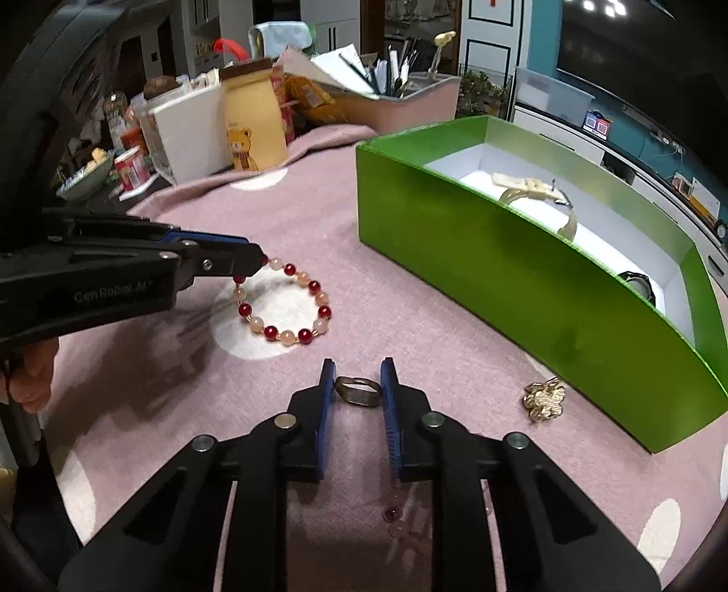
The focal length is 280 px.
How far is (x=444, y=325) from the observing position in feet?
0.506

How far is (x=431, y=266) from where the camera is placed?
0.162 meters

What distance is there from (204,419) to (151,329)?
81mm

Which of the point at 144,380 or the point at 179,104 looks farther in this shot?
the point at 179,104

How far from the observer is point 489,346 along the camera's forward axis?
144 millimetres

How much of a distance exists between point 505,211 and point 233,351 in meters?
0.154

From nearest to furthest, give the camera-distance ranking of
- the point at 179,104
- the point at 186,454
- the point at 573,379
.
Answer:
the point at 186,454, the point at 573,379, the point at 179,104

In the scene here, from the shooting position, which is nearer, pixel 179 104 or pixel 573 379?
pixel 573 379

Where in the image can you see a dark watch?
[639, 285]

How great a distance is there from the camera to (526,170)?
244 mm

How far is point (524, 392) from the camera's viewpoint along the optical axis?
124mm

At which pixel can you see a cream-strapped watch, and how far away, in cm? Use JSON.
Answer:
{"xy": [537, 189], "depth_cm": 15.1}

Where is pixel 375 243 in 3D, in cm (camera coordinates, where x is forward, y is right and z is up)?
(18.9, 1.1, 3.6)

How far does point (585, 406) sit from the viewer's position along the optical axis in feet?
0.370

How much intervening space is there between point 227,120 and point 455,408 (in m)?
0.343

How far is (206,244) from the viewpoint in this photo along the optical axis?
0.370ft

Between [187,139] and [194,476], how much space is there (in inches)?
13.88

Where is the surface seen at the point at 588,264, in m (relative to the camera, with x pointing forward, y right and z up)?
(0.086, 0.093, 0.013)

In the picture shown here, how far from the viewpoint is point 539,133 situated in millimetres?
1178
